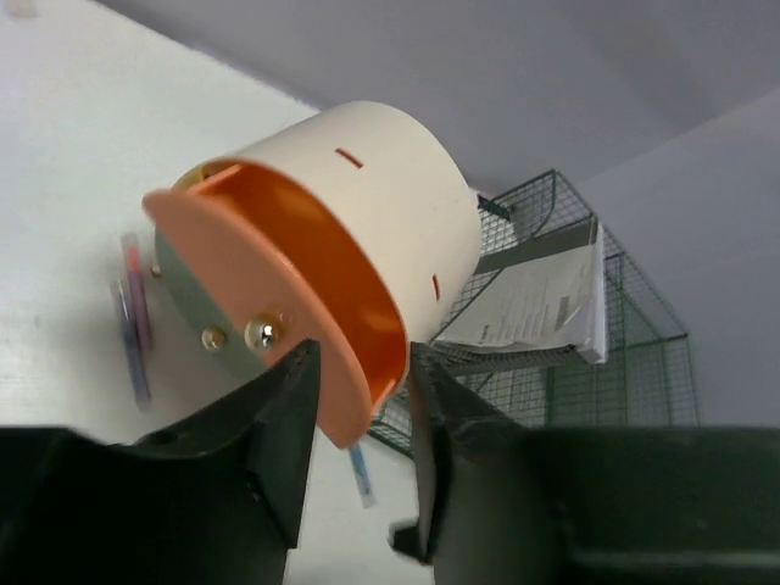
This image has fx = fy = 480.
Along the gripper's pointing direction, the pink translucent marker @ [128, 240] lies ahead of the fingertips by 25 centimetres.
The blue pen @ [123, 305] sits 37 centimetres from the gripper's fingertips.
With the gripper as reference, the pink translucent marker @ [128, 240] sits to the left.
